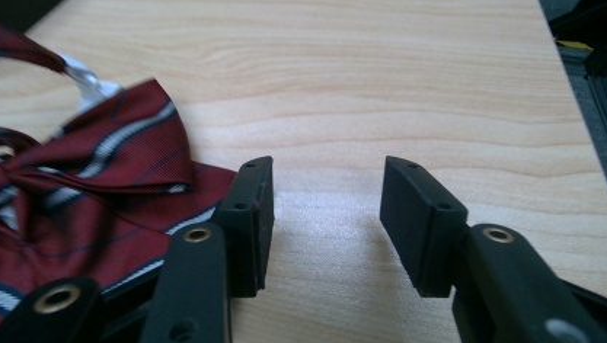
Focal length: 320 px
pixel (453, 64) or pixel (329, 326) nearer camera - pixel (329, 326)
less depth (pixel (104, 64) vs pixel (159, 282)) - pixel (159, 282)
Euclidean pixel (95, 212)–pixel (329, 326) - 0.086m
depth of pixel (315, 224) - 0.118m
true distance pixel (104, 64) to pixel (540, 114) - 0.218m
